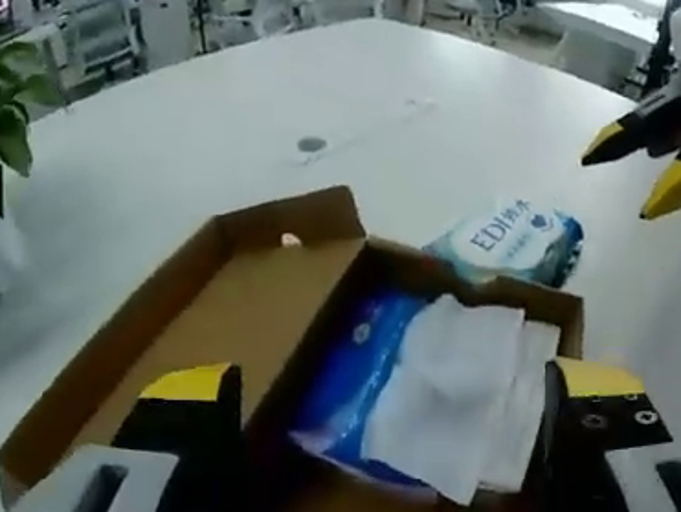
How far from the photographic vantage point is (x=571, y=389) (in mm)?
85

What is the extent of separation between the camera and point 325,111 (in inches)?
23.30

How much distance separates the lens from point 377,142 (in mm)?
518

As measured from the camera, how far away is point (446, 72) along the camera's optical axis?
72.7 centimetres

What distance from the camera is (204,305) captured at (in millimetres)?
297

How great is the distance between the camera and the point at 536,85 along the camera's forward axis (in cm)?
69.4

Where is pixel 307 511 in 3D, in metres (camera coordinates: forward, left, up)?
(0.210, 0.025, -0.164)

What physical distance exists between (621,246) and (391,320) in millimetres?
306

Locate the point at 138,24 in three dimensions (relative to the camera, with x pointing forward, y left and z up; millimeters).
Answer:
(2283, 1601, 1660)

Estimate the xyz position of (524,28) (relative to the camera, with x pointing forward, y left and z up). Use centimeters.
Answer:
(373.3, -219.3, 271.3)

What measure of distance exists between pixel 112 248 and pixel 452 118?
1.700ft

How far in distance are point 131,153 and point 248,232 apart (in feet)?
1.12

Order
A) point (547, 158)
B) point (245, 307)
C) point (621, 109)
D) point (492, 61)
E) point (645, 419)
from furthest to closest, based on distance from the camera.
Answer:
point (492, 61)
point (621, 109)
point (547, 158)
point (245, 307)
point (645, 419)

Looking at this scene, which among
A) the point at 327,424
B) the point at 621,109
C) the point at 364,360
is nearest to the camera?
the point at 327,424

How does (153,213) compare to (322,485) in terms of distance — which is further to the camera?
(153,213)

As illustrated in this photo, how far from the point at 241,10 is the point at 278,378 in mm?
4310

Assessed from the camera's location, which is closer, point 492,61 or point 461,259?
point 461,259

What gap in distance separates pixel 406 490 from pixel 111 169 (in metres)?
0.55

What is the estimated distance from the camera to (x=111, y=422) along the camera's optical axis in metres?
0.22

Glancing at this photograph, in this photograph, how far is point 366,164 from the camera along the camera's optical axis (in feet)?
1.58

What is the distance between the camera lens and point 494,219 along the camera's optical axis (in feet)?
0.99

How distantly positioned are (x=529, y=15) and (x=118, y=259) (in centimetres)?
498.8

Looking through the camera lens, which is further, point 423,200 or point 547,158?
point 547,158
